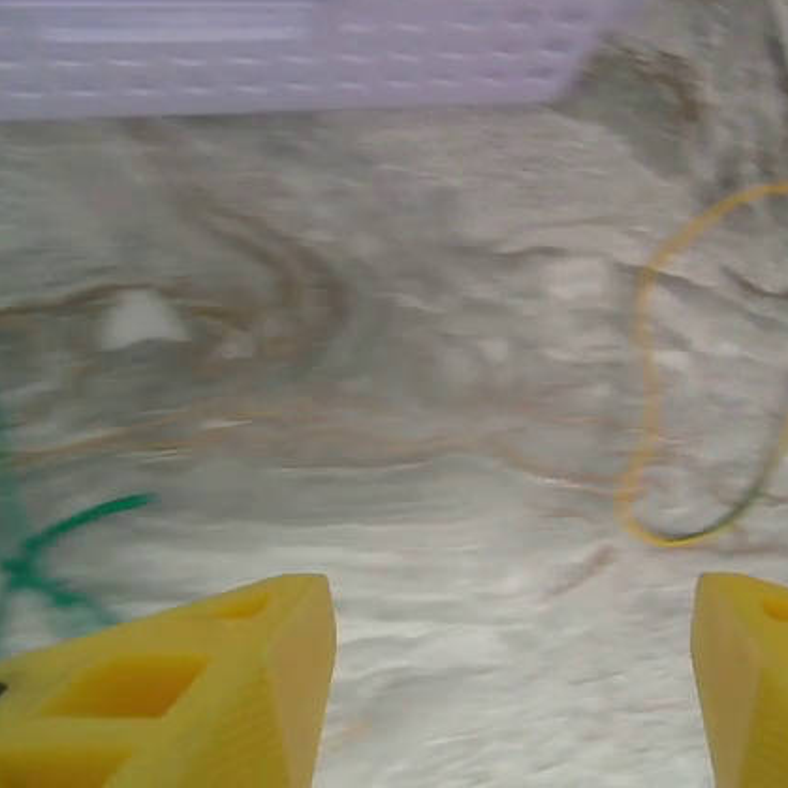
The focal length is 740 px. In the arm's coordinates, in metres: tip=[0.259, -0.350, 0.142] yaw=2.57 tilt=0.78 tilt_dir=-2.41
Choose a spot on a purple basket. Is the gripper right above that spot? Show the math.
Purple basket: pixel (267, 17)
Going straight down, the gripper lands at: (403, 588)
Gap right in the picture ≈ -0.045 m
Gap up in the picture ≈ 0.133 m
Picture right, in the arm's axes = (cos(yaw), sin(yaw)) = (cos(2.57), sin(2.57)) = (-0.841, 0.541)
Picture up, in the arm's axes = (-sin(yaw), cos(yaw)) = (-0.541, -0.841)
Move = gap right · picture right + gap up · picture up = -0.045 · (-0.841, 0.541) + 0.133 · (-0.541, -0.841) = (-0.034, -0.136) m
Target = tip + move = (0.259, -0.350) + (-0.034, -0.136) = (0.225, -0.486) m
Length of the move = √((-0.034)² + (-0.136)²) = 0.140 m
Lined up (within 0.02 m)? 0.140 ≥ 0.02, so no
